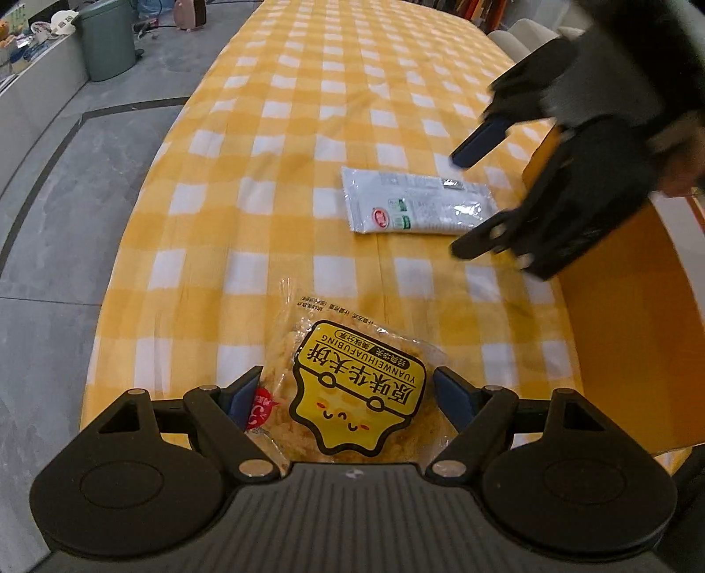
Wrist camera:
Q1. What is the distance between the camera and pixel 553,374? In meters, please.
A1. Around 0.21 meters.

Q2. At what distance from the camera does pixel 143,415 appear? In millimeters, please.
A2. Around 70 millimeters.

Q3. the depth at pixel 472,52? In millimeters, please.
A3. It's roughly 502 millimeters from the lens.

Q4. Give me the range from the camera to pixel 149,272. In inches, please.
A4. Looks like 7 inches.

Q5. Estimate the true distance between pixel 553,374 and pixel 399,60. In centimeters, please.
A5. Somewhere around 45 centimeters.

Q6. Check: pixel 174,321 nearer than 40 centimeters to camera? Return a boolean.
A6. true

